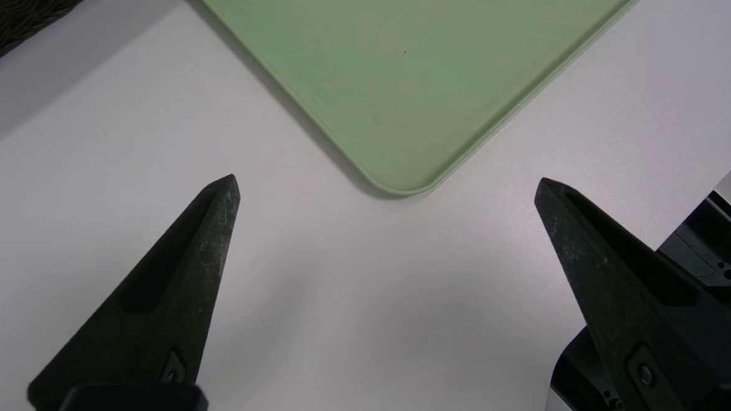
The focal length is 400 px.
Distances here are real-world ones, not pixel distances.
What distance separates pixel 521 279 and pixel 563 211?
0.608 ft

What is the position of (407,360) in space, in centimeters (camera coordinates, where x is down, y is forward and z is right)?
(10.3, 26.5, 2.7)

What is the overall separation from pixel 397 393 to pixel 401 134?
6.91 inches

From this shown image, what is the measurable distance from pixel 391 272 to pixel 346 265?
3.1cm

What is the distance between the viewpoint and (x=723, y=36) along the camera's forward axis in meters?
0.318

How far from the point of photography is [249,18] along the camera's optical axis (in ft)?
0.965

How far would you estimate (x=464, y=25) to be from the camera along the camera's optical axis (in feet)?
0.999

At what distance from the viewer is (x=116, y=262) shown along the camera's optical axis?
0.862ft

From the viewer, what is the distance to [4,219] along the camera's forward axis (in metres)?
0.262

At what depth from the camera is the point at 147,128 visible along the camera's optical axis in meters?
0.278

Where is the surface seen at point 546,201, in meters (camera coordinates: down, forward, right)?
(-0.001, 0.119, 0.054)

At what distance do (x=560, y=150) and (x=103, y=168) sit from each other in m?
0.326

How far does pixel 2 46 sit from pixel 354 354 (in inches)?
12.78

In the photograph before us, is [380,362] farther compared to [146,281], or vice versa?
[380,362]

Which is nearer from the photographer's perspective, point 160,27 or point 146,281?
point 146,281

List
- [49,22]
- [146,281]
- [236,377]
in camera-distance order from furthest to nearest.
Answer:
[49,22], [236,377], [146,281]

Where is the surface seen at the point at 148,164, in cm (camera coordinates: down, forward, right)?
(-2.9, 27.4, -15.1)

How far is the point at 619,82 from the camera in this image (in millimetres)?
306

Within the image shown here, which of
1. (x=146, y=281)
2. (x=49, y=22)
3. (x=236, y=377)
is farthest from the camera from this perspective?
(x=49, y=22)

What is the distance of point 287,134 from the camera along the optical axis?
284 millimetres

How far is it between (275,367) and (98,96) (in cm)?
22.8

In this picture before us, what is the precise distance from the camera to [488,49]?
30.2 cm

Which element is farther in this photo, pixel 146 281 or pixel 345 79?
pixel 345 79
